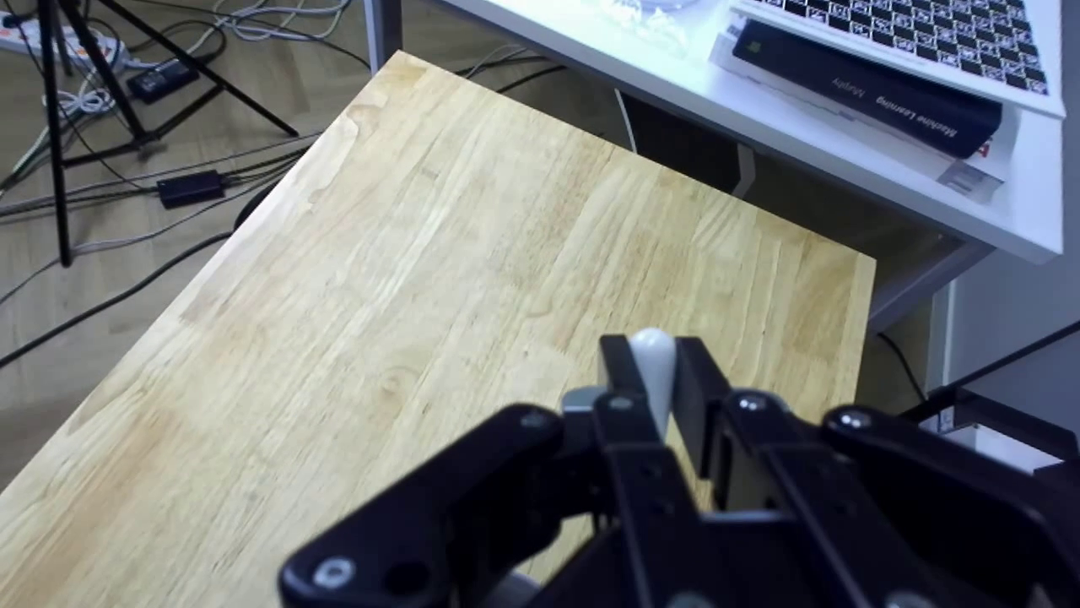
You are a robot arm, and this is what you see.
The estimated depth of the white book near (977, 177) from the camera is 572 mm.
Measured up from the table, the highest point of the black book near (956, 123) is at 114 mm.
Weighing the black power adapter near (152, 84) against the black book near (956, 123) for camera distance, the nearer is the black book.
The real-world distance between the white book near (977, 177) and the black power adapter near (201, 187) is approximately 1320 mm.
